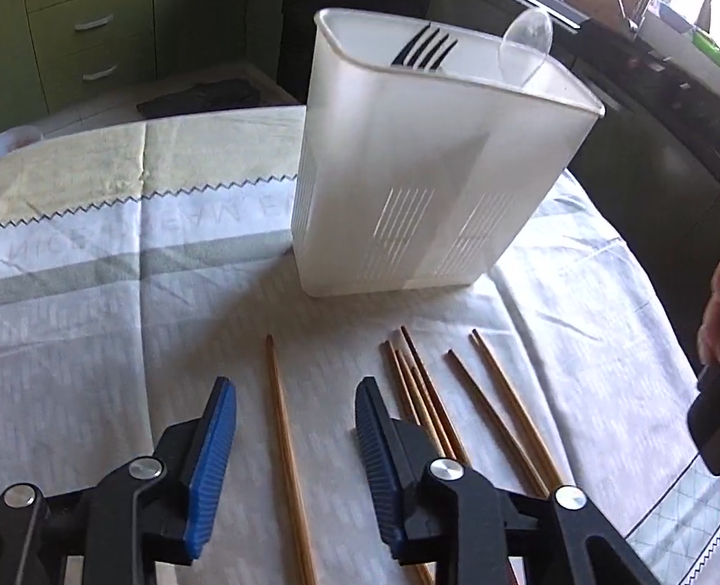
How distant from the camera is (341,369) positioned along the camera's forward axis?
23.8cm

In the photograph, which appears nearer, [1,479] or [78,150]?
[1,479]

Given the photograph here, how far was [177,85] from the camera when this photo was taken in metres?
1.50

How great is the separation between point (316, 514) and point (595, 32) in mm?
274

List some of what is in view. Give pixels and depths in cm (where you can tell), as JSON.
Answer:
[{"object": "clear spoon", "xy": [523, 40]}, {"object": "others", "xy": [494, 417], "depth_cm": 24.3}, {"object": "black fork", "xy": [424, 44], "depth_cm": 18.5}, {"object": "cloth-covered table", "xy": [78, 318], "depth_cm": 21.1}, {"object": "white plastic utensil holder", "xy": [424, 181], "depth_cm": 19.0}]

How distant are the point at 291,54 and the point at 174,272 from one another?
142.5 cm

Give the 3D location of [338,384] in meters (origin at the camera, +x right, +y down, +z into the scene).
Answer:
(-0.012, 0.051, 0.233)

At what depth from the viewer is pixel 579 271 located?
34.4 cm

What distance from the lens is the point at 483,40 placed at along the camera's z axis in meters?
0.19

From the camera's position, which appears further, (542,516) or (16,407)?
(16,407)

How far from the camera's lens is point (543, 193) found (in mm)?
222

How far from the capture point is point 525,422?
0.24m

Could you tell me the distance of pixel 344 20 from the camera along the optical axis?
0.17 m

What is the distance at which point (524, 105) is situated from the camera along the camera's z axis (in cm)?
15.9

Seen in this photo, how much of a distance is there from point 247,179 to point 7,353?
21.3 centimetres

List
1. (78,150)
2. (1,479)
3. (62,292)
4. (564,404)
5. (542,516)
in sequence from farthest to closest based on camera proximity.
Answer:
1. (78,150)
2. (564,404)
3. (62,292)
4. (1,479)
5. (542,516)

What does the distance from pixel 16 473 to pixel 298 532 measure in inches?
6.05

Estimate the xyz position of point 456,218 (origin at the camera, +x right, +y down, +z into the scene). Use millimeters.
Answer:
(53, -39, 221)
